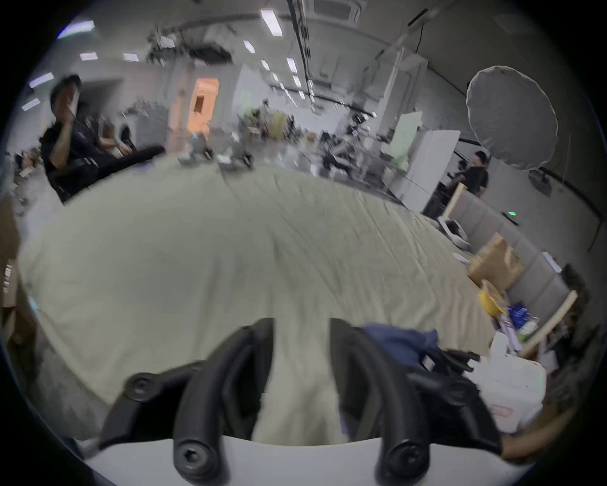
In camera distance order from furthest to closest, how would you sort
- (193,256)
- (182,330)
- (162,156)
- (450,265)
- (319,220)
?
1. (162,156)
2. (450,265)
3. (319,220)
4. (193,256)
5. (182,330)

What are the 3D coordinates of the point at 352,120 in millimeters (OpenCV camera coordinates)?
(1139, -2881, 3455)

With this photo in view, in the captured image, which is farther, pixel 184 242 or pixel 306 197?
pixel 306 197

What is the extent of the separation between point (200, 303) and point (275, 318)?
10.8 cm

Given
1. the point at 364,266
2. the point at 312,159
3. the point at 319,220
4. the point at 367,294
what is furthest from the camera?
the point at 312,159

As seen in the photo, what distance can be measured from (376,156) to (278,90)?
471.3cm

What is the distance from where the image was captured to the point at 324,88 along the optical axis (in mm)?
4975

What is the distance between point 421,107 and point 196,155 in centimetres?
740.7

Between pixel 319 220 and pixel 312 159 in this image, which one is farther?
pixel 312 159

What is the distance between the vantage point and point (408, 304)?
342 millimetres

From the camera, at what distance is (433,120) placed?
14.775 feet

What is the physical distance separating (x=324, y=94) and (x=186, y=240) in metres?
7.38

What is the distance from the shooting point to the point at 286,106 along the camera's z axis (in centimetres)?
534.1

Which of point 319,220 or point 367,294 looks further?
point 319,220

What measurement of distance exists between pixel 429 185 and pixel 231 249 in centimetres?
328.6

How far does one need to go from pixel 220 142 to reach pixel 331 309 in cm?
536.2

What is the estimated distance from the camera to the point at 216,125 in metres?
5.19

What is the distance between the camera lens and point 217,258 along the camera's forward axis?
292mm

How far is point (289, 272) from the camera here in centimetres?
32.0

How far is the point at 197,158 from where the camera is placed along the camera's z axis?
2.482 ft

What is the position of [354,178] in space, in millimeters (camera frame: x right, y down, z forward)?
(1184, -1514, 3862)

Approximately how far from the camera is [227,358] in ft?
0.20

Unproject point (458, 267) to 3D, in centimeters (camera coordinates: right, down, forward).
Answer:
(70.9, 10.6, 61.7)
